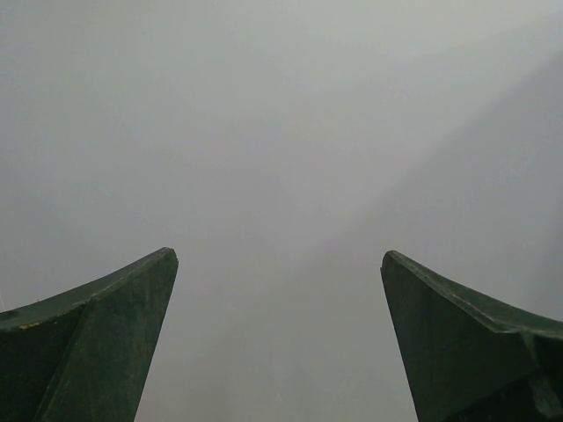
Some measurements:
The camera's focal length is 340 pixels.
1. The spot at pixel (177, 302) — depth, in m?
0.400 meters
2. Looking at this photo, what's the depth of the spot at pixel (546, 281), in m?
0.549 meters
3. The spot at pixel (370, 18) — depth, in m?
0.486 meters
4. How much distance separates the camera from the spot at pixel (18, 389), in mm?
64 millimeters
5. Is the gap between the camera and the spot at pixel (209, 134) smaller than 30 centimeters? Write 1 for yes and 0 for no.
0
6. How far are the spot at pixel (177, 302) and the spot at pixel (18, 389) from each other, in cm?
35.1 centimeters
